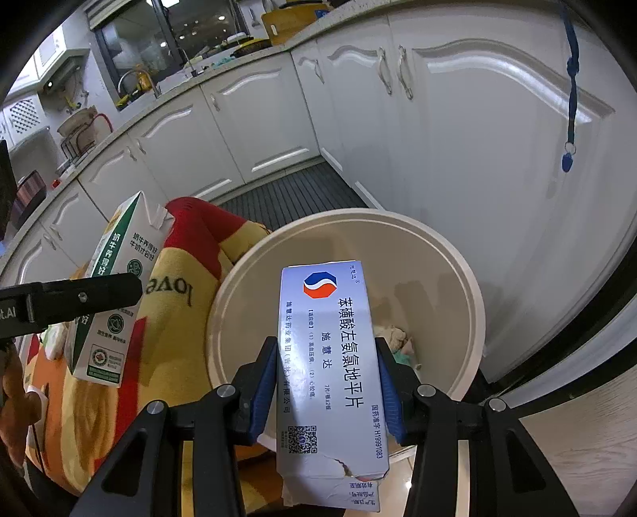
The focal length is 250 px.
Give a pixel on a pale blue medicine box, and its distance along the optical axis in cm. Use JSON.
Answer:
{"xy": [331, 358], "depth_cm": 10.4}

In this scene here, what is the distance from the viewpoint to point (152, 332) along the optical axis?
16.1 centimetres

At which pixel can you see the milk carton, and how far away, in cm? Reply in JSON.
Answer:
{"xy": [141, 246], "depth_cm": 12.0}

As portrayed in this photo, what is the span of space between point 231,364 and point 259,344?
0.267 ft

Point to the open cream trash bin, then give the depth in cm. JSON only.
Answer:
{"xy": [474, 286], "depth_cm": 18.7}

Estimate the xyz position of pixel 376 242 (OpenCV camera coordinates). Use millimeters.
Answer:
(71, -49, 299)

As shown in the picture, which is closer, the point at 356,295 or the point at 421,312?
the point at 356,295

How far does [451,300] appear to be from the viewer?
0.743ft

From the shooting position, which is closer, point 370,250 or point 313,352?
point 313,352

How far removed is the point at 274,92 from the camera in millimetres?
948

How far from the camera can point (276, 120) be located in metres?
1.071

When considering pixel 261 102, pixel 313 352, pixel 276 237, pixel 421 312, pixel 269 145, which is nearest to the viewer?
pixel 313 352

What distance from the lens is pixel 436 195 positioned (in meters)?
0.426

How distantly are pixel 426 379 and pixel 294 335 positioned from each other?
12.44 inches

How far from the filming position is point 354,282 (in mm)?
129

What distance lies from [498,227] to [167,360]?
0.427 m

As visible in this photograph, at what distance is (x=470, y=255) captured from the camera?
0.391 m

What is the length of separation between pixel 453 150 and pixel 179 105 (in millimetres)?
1241

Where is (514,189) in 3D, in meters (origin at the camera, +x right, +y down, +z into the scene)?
(0.249, -0.119, 0.224)

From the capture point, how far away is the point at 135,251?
0.116 meters
